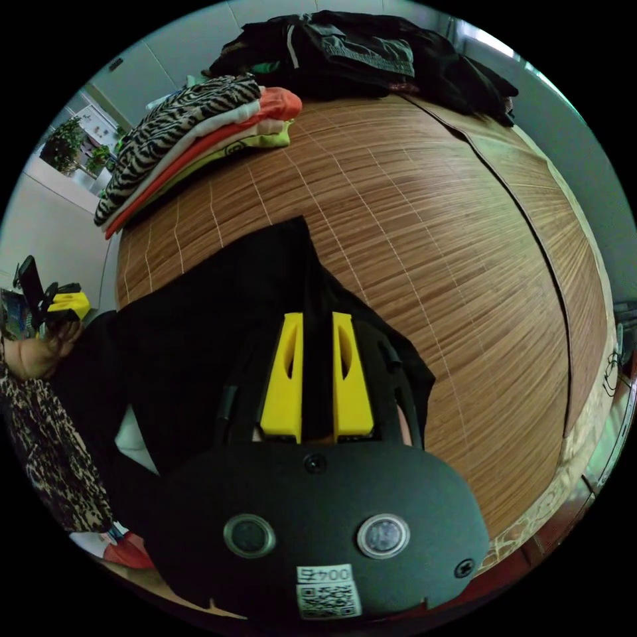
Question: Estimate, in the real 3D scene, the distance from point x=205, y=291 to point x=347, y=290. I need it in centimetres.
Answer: 17.6 centimetres or so.

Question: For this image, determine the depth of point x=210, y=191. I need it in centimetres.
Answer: Around 23.9 centimetres.

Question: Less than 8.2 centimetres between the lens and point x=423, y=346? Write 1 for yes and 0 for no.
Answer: 0

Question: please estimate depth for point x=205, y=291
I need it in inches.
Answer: It's roughly 8.1 inches from the lens.

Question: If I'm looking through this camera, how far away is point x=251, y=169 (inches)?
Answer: 9.4 inches from the camera.

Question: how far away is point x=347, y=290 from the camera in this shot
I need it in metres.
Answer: 0.200 metres from the camera.

